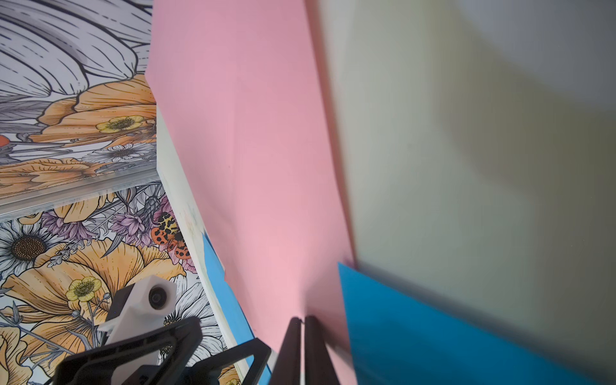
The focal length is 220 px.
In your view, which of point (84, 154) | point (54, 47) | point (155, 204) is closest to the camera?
point (54, 47)

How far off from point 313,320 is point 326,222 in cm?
4.4

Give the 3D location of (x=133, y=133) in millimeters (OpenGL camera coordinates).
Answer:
(-272, 100, -345)

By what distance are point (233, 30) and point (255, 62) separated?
1.5cm

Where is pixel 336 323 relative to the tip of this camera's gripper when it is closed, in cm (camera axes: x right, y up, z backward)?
(1.2, 0.6, 1.1)

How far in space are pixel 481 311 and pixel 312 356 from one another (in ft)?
0.161

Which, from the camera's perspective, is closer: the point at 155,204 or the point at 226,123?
the point at 226,123

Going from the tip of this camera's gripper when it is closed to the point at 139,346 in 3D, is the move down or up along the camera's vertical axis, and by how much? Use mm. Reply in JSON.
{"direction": "down", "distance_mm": 41}

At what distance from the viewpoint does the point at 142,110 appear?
0.280m

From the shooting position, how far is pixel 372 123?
49 mm

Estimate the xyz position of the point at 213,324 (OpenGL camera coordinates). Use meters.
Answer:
(-0.299, -0.384, -0.716)

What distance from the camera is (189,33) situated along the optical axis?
0.100m

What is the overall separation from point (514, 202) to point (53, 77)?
295 mm

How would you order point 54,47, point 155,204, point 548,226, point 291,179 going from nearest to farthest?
point 548,226 → point 291,179 → point 54,47 → point 155,204

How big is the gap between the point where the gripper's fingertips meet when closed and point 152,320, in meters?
0.194

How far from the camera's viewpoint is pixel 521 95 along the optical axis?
0.034 meters

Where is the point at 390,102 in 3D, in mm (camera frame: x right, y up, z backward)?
(18, 19, -45)

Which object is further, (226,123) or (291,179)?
(226,123)

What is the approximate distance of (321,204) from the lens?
6.7cm

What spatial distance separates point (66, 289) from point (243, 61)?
0.774m

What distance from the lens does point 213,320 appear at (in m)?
0.716

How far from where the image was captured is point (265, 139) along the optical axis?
0.075 metres

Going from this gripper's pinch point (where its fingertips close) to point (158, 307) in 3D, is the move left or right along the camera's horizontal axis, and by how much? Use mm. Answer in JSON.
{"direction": "left", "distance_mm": 146}

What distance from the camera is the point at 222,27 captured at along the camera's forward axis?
3.02 inches

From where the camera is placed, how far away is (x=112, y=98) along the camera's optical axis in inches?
9.10

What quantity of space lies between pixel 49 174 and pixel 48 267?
0.269 metres

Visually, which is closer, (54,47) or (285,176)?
(285,176)
